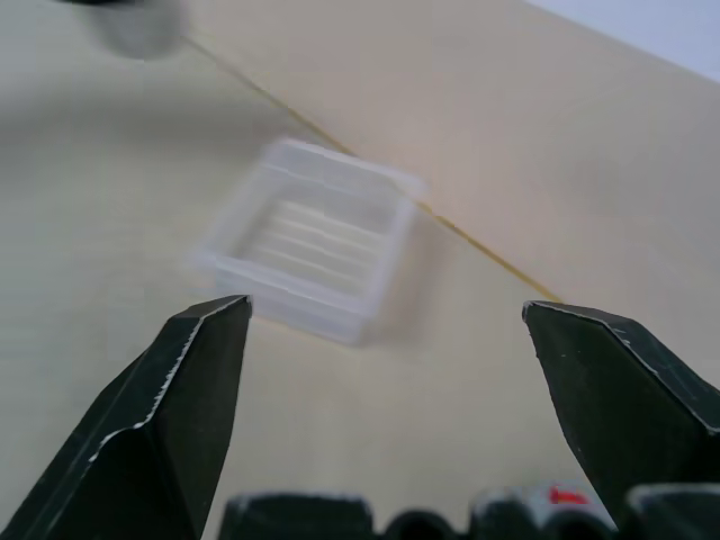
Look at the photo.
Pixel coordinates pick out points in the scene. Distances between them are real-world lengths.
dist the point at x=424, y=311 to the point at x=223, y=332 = 18.7 cm
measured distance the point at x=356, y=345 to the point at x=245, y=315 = 14.6 cm
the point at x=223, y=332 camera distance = 8.3 cm
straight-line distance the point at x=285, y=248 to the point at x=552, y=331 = 20.7 cm
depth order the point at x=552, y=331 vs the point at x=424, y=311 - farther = The point at x=424, y=311
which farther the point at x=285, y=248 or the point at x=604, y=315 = The point at x=285, y=248
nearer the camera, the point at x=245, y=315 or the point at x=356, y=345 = The point at x=245, y=315
